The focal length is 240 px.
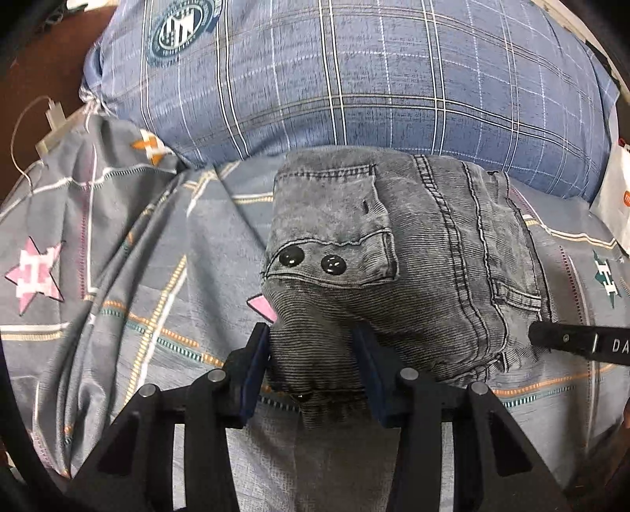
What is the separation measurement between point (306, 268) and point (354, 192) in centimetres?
7.2

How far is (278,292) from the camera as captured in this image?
121 mm

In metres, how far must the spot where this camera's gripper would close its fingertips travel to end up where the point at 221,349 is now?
0.07

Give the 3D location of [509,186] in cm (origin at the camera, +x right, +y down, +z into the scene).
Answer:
(18.8, -7.4, 16.5)

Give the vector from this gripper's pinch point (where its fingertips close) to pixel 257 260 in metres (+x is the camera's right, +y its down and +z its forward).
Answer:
(-0.046, -0.038, 0.066)

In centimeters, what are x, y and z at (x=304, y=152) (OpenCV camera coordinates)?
(-0.8, -10.8, 21.5)

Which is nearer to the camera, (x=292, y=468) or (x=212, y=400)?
(x=212, y=400)

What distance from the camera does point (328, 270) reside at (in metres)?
0.12

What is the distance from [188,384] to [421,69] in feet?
1.46

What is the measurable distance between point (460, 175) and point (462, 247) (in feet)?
0.26

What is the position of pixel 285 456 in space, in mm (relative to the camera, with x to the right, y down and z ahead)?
(-16, 115, 111)

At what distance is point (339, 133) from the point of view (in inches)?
12.26

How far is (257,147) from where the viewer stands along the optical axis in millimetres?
333

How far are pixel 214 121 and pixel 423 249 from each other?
1.129 feet

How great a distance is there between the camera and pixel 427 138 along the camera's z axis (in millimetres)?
301

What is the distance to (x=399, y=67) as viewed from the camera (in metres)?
0.24

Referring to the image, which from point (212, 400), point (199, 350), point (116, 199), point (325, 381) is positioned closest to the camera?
point (212, 400)

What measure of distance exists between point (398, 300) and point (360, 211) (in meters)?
0.06

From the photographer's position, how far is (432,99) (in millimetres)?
256

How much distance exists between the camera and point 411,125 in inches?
11.39

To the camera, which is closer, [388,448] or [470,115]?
[388,448]

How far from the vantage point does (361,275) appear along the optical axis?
4.63 inches

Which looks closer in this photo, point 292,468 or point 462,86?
point 292,468

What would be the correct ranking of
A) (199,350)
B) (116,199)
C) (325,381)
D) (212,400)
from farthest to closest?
(116,199) → (199,350) → (325,381) → (212,400)

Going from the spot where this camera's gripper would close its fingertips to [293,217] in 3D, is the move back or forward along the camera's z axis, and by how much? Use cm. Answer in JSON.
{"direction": "forward", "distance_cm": 2.5}

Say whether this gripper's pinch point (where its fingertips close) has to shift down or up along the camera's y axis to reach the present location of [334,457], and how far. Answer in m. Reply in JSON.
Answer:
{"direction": "down", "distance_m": 0.080}

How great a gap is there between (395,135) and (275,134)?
17.7cm
